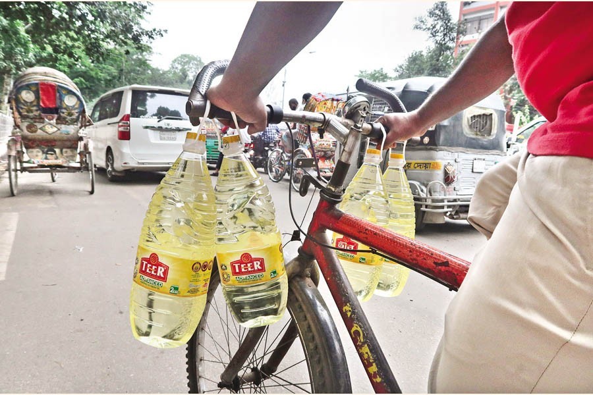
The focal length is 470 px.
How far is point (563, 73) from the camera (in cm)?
53.1
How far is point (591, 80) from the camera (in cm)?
51.2
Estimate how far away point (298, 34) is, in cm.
57.4
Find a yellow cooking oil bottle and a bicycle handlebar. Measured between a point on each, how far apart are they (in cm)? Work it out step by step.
Yellow cooking oil bottle: pixel (175, 252), depth ≈ 69.7 cm
Bicycle handlebar: pixel (290, 115), depth ≈ 77.5 cm
Difference in the image plane ≈ 27.5 cm
Depth difference = 77.5 − 69.7 = 7.8 cm
Total distance = √(difference in the image plane² + depth difference²) = √(27.5² + 7.8²) = 28.6 cm
